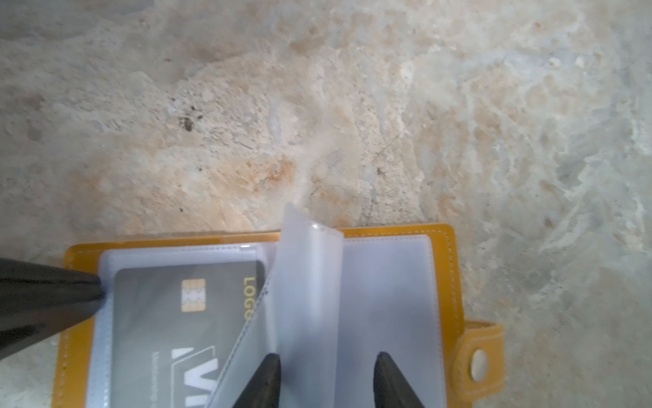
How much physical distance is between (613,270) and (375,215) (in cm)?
12.6

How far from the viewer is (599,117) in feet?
0.48

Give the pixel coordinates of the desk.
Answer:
(366,88)

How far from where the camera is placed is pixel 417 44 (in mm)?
139

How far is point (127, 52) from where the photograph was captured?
11.9cm

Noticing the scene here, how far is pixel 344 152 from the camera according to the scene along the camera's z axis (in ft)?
0.41

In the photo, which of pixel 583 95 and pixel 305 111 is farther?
pixel 583 95

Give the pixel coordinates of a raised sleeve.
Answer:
[310, 290]

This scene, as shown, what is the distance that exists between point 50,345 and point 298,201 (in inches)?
4.16

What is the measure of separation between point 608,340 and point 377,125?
149 mm

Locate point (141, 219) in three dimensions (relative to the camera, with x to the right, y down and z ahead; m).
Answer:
(-0.077, 0.006, 0.108)

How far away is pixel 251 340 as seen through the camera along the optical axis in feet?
0.32

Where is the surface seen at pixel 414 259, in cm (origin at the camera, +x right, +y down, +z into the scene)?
(4.0, 2.4, 11.8)

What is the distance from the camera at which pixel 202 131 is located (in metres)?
0.12

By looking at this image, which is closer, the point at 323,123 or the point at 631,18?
the point at 323,123

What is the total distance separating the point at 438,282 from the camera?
11.8cm

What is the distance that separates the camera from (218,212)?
11.2 centimetres

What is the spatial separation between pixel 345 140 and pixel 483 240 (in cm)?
8.0

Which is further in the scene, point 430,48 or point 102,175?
point 430,48
